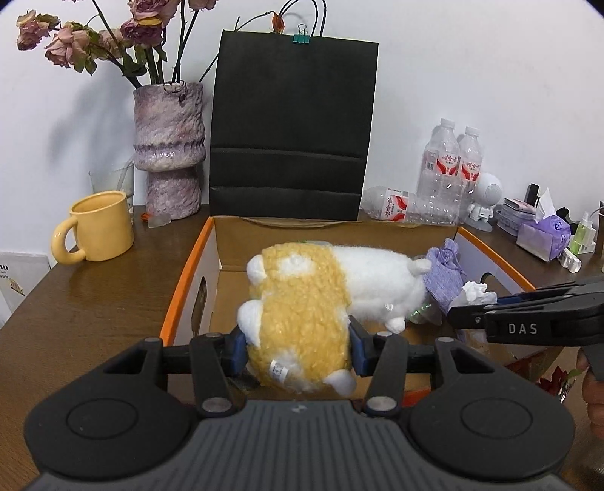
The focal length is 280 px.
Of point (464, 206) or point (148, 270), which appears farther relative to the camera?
point (464, 206)

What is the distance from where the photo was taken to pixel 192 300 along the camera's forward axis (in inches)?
8.05

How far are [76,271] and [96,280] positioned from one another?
0.053 metres

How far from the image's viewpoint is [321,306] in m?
0.125

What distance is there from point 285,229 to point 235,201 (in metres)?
0.164

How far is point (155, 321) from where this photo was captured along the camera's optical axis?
25.0 cm

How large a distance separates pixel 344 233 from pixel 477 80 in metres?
0.536

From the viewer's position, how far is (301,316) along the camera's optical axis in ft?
0.392

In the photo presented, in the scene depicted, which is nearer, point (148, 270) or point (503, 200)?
point (148, 270)

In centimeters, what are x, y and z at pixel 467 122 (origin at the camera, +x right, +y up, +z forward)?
(38.7, 30.3, 51.7)

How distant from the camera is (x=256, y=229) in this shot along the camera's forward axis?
1.037ft

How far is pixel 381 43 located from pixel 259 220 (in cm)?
45.0

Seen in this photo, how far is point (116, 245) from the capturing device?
34.0 cm

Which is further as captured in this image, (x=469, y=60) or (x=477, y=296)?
(x=469, y=60)

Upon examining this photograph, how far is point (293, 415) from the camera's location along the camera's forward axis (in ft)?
0.185

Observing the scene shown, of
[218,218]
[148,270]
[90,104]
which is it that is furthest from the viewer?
[90,104]

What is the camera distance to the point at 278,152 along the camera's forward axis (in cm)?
42.4

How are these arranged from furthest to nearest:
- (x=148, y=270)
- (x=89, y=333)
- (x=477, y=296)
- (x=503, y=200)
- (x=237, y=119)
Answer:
(x=503, y=200) > (x=237, y=119) > (x=148, y=270) > (x=89, y=333) > (x=477, y=296)

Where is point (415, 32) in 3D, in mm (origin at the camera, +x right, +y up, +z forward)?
(240, 460, 416)

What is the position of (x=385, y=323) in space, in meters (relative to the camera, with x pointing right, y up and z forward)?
(0.055, -0.045, 0.173)

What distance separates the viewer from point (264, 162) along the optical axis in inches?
16.84

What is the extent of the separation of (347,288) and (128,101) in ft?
1.937

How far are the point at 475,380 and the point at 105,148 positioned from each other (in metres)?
0.694
